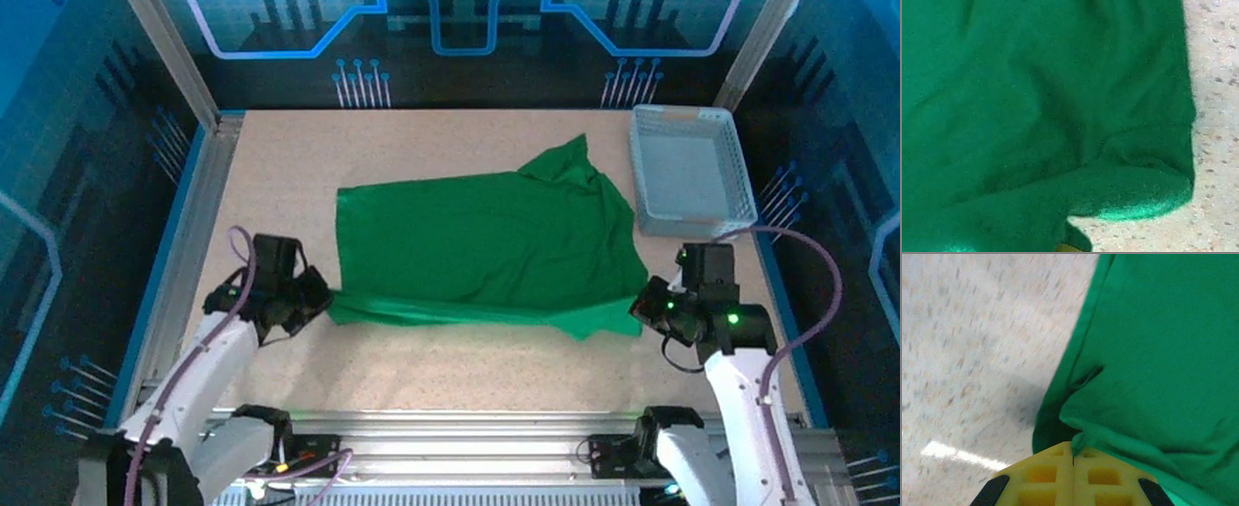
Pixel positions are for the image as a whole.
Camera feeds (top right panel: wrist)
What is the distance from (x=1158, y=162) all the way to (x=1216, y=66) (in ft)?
0.165

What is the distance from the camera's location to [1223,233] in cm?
21.7

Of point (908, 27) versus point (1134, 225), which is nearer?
point (1134, 225)

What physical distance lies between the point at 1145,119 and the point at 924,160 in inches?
4.93

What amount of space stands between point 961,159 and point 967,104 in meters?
0.030

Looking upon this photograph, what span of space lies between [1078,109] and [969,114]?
61 millimetres

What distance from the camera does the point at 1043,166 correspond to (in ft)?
0.761

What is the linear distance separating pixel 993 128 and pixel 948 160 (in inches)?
1.32

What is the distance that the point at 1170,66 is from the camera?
214 millimetres

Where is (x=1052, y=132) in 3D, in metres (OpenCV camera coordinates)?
(-0.009, 0.003, 0.232)

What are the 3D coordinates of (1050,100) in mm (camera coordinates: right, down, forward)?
(-11, -13, 231)

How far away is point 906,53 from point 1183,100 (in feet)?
0.509

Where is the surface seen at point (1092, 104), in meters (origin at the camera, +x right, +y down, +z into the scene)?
(0.010, -0.011, 0.225)

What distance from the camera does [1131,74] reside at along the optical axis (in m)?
0.219

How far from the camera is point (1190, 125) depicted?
0.703 ft

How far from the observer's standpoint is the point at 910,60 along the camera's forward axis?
257mm

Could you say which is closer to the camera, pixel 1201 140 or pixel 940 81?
pixel 1201 140

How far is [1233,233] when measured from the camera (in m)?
0.215

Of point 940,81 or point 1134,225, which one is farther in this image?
point 940,81

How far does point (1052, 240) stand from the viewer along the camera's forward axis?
93 millimetres

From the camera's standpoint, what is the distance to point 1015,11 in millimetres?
233
